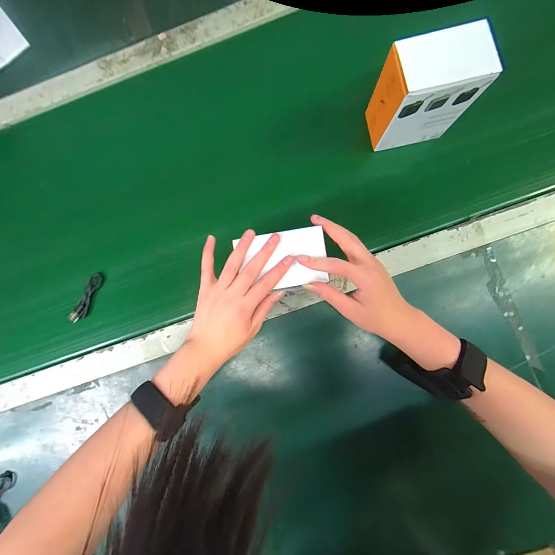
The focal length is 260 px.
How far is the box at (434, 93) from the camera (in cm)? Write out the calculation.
Endpoints: (368, 103), (502, 70)
True size ≈ 17.3 cm
Apparent size = √((502 - 368)² + (103 - 70)²) = 138 px
Depth = focal length · true size / apparent size = 260 · 17.3 / 138 = 32.6 cm
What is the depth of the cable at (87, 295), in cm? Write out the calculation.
Endpoints: (102, 272), (73, 323)
True size ≈ 8.9 cm
Apparent size = √((102 - 73)² + (323 - 272)²) = 59 px
Depth = focal length · true size / apparent size = 260 · 8.9 / 59 = 39.2 cm
